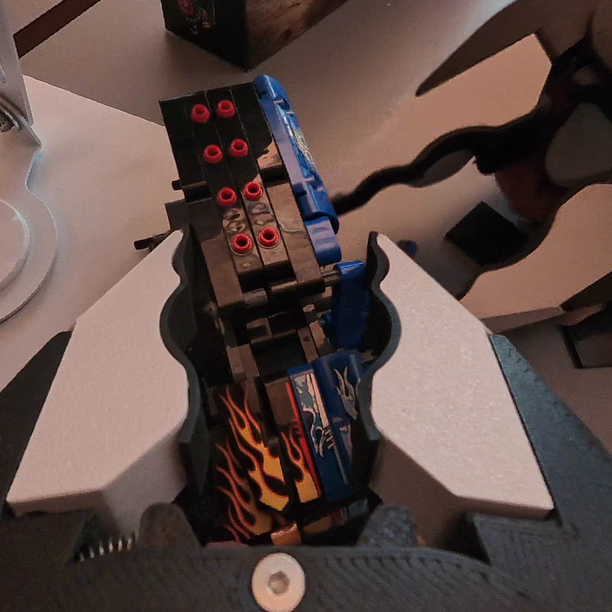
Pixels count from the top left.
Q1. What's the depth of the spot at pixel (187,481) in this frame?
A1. It's 0.08m away.

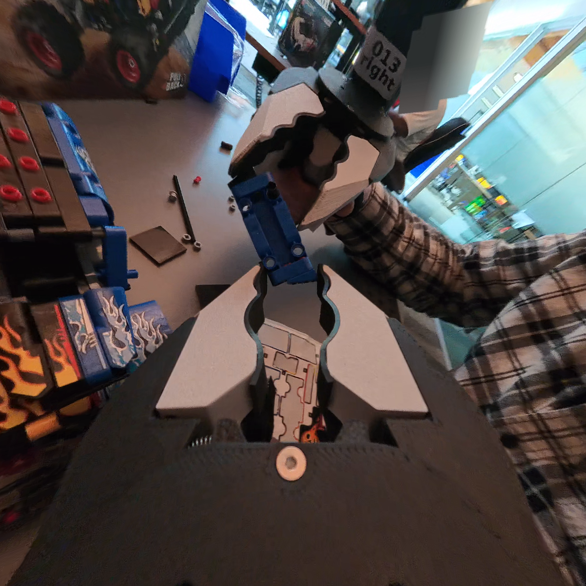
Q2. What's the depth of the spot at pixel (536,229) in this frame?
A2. It's 2.81m away.

